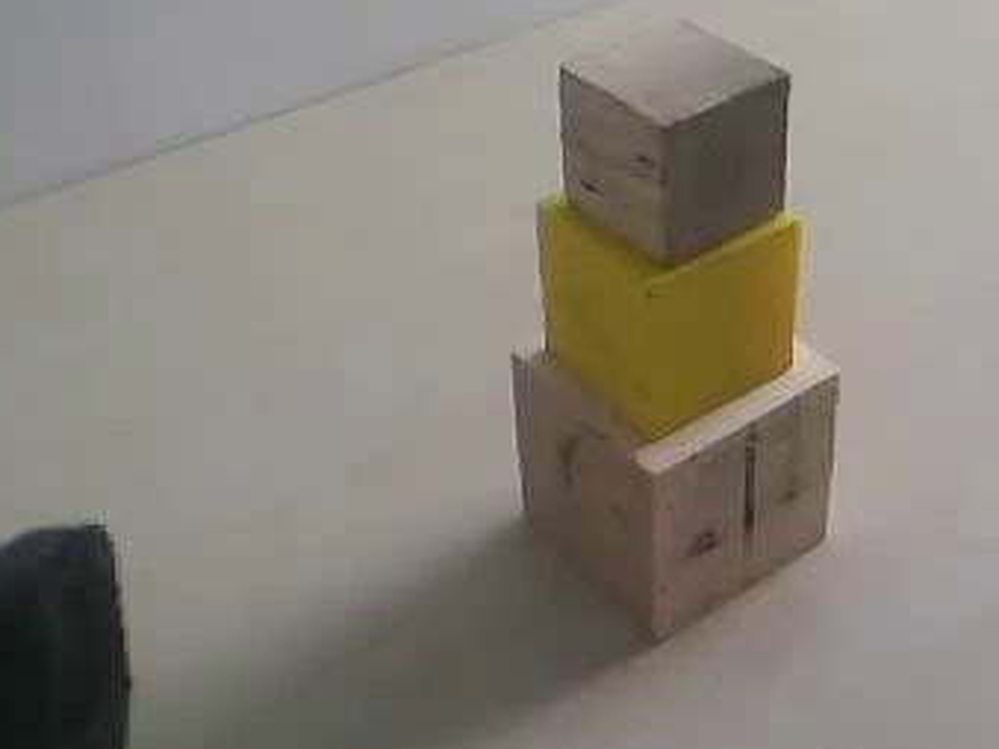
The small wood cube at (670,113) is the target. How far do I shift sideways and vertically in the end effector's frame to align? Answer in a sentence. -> In gripper coordinates, pointing the fingers straight at the small wood cube at (670,113) calls for a shift of 0.1 centimeters left and 3.3 centimeters down.
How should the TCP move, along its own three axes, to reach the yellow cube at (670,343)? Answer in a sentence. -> The fingertips will meet the yellow cube at (670,343) after a gripper-frame move of 0.1 centimeters left, 10.5 centimeters down and 29.7 centimeters forward.
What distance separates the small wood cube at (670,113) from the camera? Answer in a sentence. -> The camera is 40.5 centimeters from the small wood cube at (670,113).
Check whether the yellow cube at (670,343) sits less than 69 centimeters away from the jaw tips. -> yes
